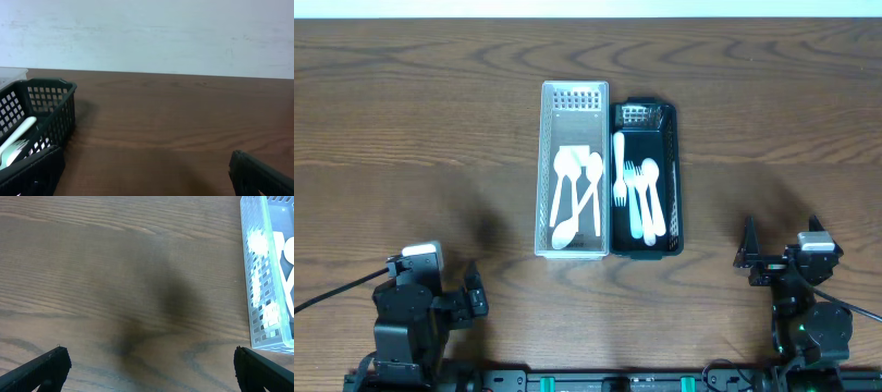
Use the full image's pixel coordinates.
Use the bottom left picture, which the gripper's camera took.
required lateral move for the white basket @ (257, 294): right
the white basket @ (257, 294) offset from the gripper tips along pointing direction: 6.0 inches
